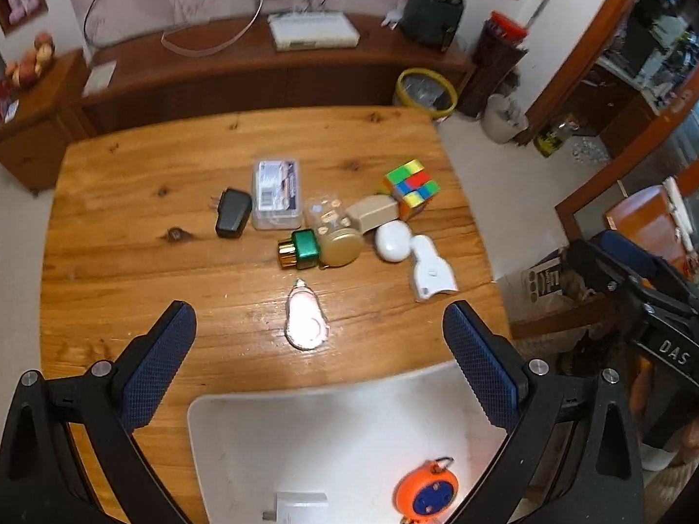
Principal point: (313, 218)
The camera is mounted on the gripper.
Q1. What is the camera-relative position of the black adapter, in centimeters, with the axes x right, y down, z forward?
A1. (-9.5, -1.8, 34.3)

